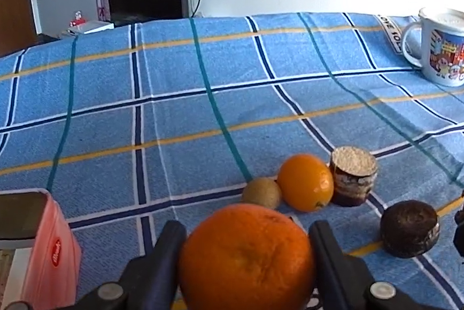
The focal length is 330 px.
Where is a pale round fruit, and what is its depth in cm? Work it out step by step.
Location: (262, 191)
Endpoints: (245, 187), (281, 196)
Size in the image = √((281 - 245)² + (196 - 187)²) = 37 px
Real size ≈ 2.3 cm
Depth = focal length × real size / size in the image = 330 × 2.3 / 37 = 20.5 cm
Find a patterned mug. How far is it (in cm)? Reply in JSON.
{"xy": [449, 31], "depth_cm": 35.0}
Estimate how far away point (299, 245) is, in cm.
9.9
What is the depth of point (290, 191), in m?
0.204
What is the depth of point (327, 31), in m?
0.432
